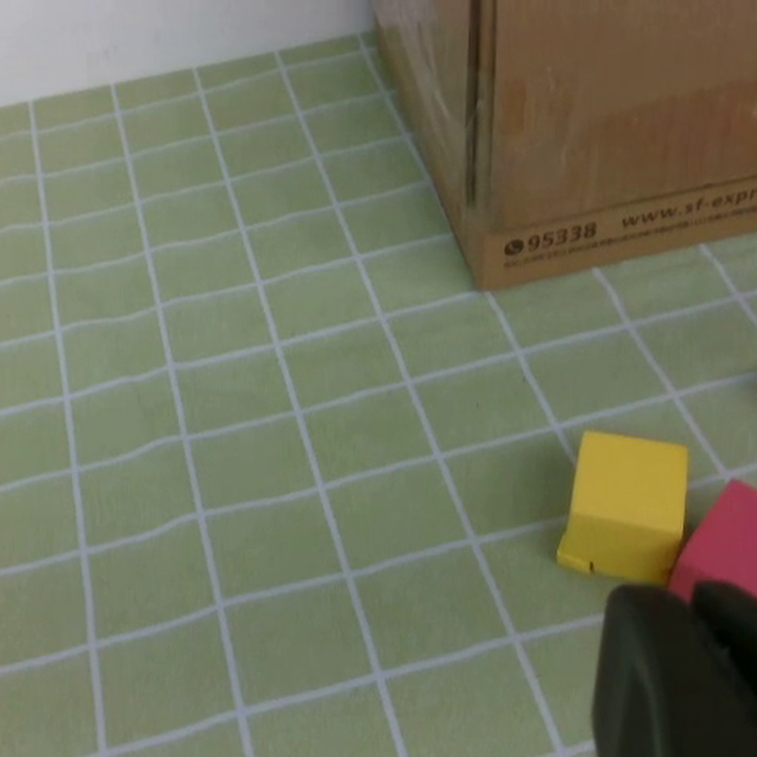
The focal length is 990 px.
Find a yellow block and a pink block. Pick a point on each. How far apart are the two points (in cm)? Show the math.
Yellow block: at (630, 484), depth ≈ 34.8 cm
Pink block: at (754, 541), depth ≈ 32.7 cm
Offset across the image ≈ 3.7 cm
Depth offset = 34.8 - 32.7 = 2.1 cm
Distance = √(offset across the image² + depth offset²) = √(3.7² + 2.1²) = 4.3 cm
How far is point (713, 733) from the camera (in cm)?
8.0
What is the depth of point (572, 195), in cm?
42.0
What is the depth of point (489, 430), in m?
0.415
